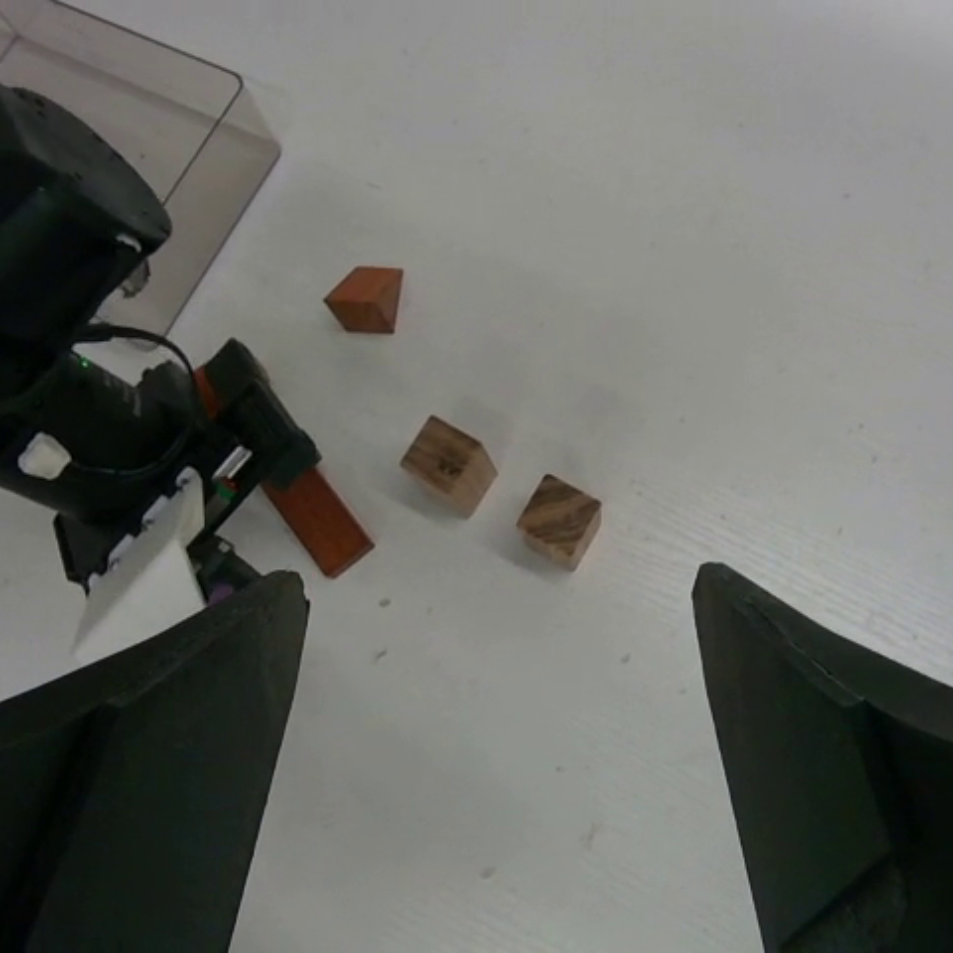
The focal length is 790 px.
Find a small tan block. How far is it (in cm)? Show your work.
Position in the image: (445, 457)
Edges: (433, 492), (470, 436)
Apparent size = √((470 − 433)² + (492 − 436)²) = 67 px
True size ≈ 3.2 cm
Depth = focal length × true size ÷ apparent size = 790 × 3.2 ÷ 67 = 37.7 cm
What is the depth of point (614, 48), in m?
0.487
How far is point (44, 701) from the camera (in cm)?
8.6
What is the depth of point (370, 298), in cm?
42.2
